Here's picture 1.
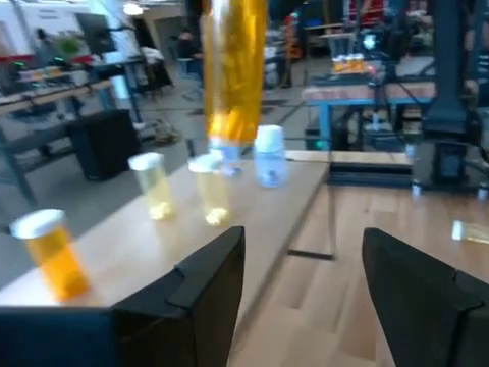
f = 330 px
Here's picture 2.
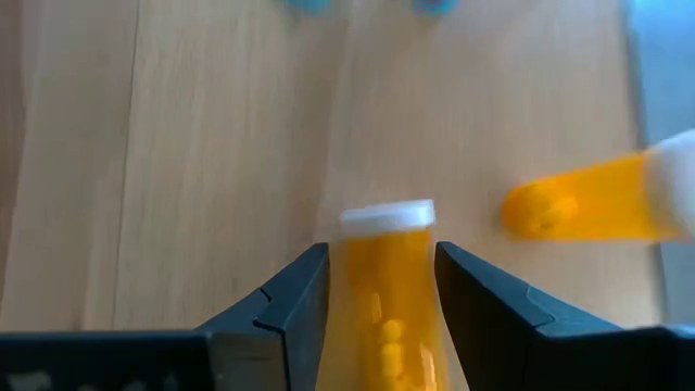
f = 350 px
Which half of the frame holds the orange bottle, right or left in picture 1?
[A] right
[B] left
B
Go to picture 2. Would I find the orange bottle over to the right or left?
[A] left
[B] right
B
